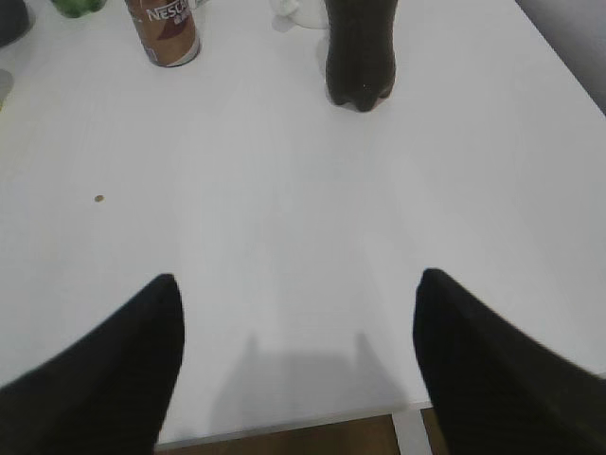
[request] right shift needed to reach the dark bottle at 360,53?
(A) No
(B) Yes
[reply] B
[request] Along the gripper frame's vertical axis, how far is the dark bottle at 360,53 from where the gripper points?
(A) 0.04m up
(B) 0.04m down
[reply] A
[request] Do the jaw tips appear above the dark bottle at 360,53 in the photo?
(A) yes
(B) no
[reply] B
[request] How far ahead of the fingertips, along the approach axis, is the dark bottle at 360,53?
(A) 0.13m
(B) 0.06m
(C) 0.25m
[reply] C
